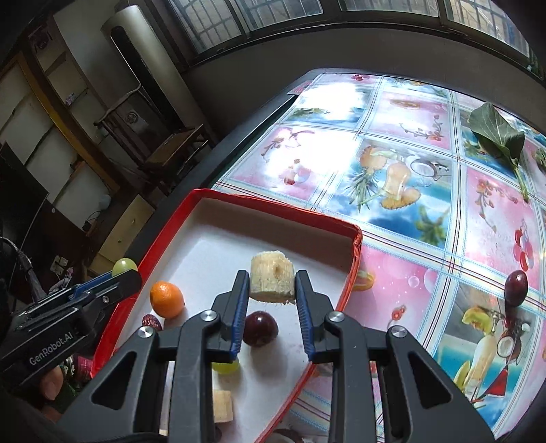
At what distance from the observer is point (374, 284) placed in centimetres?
14.6

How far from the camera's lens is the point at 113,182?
1.456 metres

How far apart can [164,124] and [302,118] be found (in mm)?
1473

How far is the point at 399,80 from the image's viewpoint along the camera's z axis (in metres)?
0.279

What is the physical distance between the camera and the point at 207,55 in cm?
124.2

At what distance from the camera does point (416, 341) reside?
53mm

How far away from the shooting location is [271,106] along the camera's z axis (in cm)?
37.7

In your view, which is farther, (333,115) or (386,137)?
(333,115)

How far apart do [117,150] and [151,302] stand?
1.792m

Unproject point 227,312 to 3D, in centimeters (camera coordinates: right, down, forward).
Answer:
(-1.7, 3.5, 7.8)

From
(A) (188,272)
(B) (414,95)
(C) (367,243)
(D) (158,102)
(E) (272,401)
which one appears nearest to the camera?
(E) (272,401)

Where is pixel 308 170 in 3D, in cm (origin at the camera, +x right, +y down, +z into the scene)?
(4.5, -6.4, 24.1)

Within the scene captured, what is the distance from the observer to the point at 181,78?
4.350 feet

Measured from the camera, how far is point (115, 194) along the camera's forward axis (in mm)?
1552

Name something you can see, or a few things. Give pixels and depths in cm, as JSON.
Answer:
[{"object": "red-rimmed tray", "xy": [355, 259], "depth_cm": 13.3}, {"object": "orange", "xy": [166, 298], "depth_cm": 16.5}, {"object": "banana chunk", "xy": [272, 281], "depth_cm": 10.6}]

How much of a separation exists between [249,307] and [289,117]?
31.2cm

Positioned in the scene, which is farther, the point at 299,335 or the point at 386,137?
the point at 386,137

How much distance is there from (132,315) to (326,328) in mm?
237
